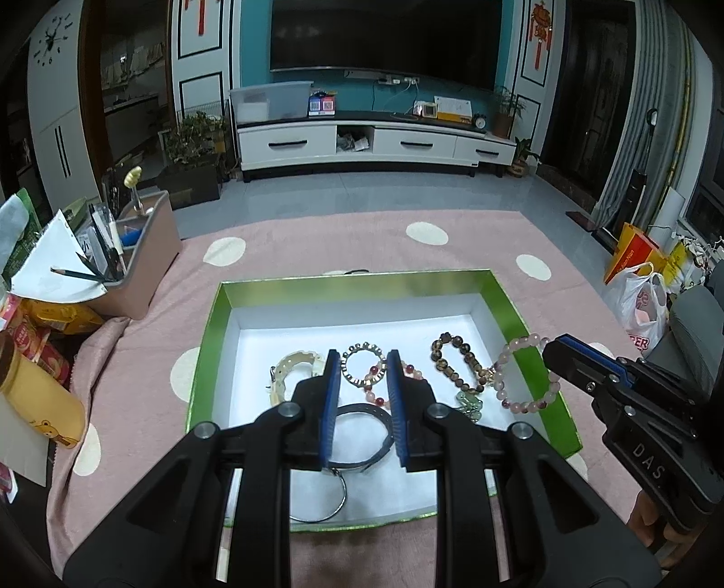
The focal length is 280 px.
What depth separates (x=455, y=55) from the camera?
4.627 ft

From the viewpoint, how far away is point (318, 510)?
162 mm

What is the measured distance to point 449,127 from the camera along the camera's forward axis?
1.60 metres

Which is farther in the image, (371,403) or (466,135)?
(466,135)

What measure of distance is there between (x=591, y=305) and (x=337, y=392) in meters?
0.46

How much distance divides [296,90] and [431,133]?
2.950 ft

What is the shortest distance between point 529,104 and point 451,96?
0.85 metres

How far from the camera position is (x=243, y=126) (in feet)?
4.33

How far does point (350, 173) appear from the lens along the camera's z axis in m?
1.73

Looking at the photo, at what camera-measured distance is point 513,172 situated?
2041mm

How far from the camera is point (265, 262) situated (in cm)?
37.0

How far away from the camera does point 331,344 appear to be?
280 millimetres

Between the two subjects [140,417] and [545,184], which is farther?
[545,184]

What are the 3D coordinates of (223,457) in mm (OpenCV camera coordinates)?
(-41, 50, 63)

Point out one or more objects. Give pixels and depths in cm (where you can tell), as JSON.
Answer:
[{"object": "small beaded ring", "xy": [362, 364]}, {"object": "brown bead bracelet", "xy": [457, 362]}, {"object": "cream watch", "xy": [290, 367], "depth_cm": 25.3}, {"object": "black watch", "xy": [362, 430], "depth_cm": 21.6}, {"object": "yellow bottle", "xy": [41, 398]}, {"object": "thin silver hoop", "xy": [326, 502]}]

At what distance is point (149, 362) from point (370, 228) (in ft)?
1.22

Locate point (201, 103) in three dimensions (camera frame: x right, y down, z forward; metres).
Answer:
(-1.072, -1.227, 1.325)

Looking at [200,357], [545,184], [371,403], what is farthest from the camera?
[545,184]
